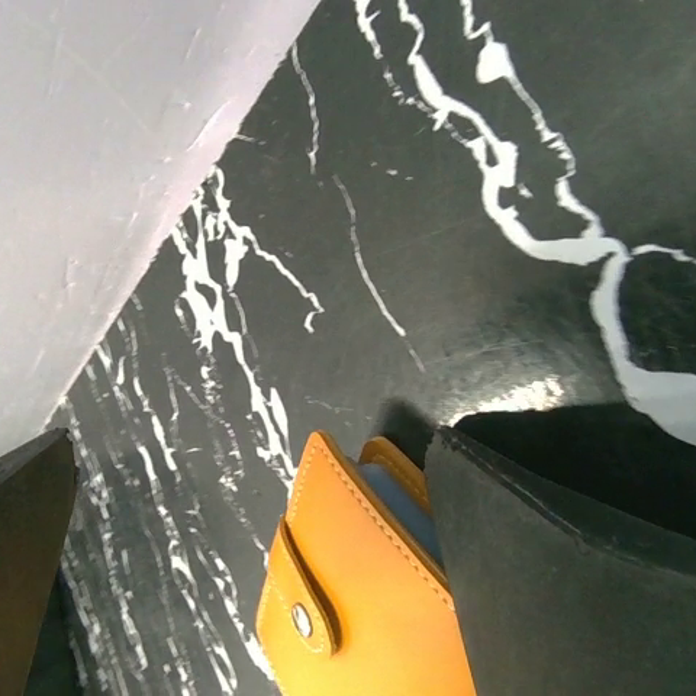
(1) How far is the shiny metal snap from my fingertips in cm? A rough figure will do. Digits only.
Solution: 7
(2) how far left-right is the orange cover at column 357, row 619 relative to the hand
Use cm. A rough figure will do.
Solution: right: 3
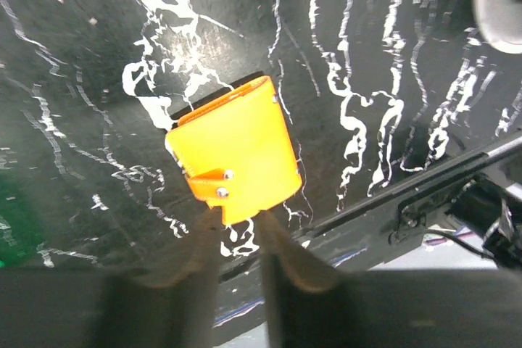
(3) How far is the orange wallet from my fingertips in cm? A rough figure will do. Digits only.
Solution: 9
